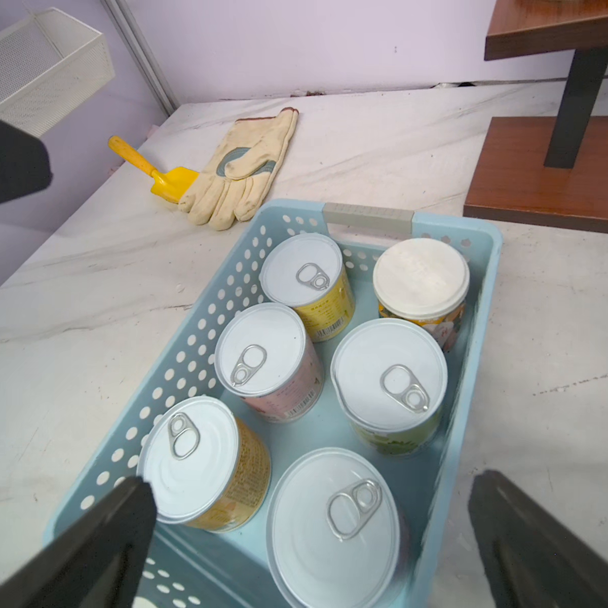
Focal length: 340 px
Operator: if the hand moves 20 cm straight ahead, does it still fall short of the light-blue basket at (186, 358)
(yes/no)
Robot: No.
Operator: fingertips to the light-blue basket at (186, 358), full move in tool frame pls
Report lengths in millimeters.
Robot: Left 101 mm, then down 77 mm, then forward 163 mm.
